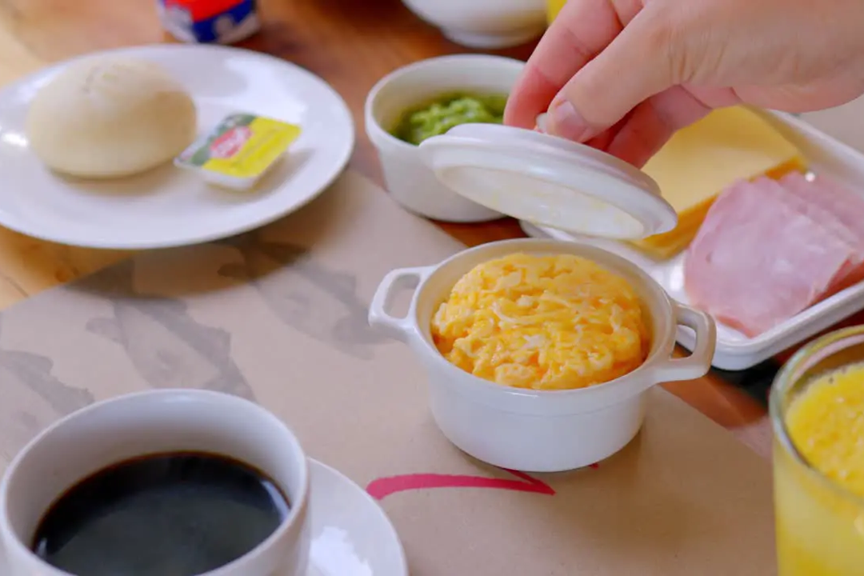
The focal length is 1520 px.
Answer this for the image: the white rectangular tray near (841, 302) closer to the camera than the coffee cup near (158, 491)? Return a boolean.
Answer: False
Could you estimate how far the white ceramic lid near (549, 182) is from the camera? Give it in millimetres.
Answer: ~567 millimetres.
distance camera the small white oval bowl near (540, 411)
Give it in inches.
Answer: ~22.1 inches.
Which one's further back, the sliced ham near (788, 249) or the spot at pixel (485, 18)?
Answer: The spot at pixel (485, 18).
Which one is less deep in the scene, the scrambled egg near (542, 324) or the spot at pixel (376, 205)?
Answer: The scrambled egg near (542, 324).
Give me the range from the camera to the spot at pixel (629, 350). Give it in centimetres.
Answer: ~57.7 centimetres.
